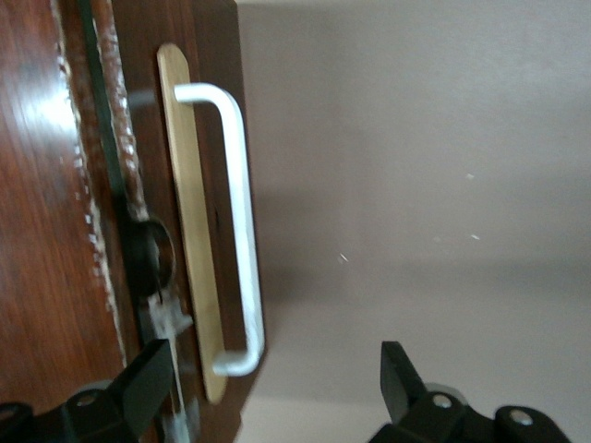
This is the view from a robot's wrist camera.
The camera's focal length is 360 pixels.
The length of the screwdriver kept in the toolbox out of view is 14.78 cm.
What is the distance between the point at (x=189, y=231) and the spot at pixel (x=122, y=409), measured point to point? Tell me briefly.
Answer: roughly 10.7 centimeters
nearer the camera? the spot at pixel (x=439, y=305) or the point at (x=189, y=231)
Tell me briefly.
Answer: That would be the point at (x=189, y=231).
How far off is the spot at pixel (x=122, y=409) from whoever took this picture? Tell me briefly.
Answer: I'd say 11.1 centimeters.
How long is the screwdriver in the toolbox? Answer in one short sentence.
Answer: The screwdriver is 14.78 cm long.
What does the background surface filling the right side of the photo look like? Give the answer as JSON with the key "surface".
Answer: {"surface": "plain grey surface with a few small pale specks"}
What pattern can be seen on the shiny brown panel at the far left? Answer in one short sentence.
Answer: It has a streaky wood grain pattern.
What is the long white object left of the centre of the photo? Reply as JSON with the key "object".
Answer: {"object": "handle"}
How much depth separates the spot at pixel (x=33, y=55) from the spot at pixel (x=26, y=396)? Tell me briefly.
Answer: That's about 4.2 centimeters.
